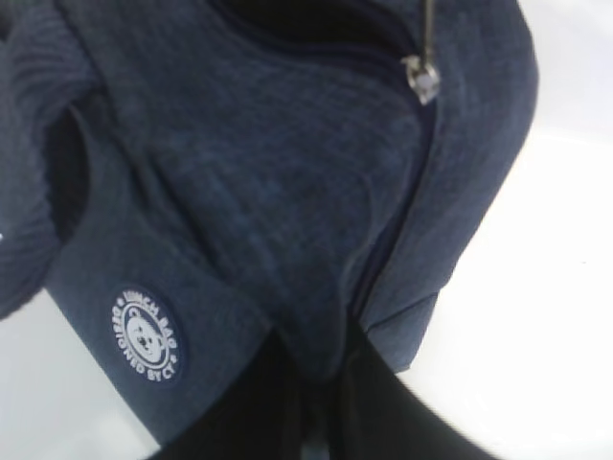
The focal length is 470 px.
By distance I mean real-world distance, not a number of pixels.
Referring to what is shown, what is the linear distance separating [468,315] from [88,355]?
0.212m

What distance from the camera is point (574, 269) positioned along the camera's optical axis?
295mm

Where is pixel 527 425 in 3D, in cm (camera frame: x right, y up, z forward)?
(11.6, -11.1, 25.1)

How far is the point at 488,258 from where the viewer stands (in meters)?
0.294

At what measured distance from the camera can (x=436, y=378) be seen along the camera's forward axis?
0.258 meters

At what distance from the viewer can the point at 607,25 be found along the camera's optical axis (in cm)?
40.4

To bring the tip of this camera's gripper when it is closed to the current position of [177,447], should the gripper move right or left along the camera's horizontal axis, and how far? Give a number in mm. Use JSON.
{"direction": "left", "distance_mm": 20}

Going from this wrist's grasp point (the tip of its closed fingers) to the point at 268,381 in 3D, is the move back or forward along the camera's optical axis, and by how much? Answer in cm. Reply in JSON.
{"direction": "back", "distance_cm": 3.8}

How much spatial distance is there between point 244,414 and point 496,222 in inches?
10.66

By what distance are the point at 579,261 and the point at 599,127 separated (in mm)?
115

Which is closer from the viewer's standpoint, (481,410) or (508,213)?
(481,410)

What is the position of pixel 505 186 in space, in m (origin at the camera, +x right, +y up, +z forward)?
(0.134, 0.019, 0.320)

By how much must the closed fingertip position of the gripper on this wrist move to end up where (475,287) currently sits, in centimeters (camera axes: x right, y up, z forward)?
(9.9, -0.9, 16.5)

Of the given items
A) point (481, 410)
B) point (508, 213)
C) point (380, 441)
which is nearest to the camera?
point (380, 441)

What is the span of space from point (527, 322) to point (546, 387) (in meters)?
0.036

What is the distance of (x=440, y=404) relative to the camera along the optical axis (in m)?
0.252

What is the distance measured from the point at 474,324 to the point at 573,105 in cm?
19.7

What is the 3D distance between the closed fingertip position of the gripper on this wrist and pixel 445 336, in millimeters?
171

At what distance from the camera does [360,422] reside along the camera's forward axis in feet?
0.229

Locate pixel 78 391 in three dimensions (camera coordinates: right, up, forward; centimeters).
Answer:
(-11.6, -9.0, 24.3)

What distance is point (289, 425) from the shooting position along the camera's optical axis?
0.226ft

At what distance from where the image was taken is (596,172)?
330 millimetres

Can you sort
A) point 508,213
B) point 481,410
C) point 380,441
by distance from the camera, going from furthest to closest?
1. point 508,213
2. point 481,410
3. point 380,441

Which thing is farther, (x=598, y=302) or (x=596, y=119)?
(x=596, y=119)

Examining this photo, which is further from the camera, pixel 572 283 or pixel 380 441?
pixel 572 283

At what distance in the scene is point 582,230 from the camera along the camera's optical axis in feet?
1.012

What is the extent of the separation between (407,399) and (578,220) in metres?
0.285
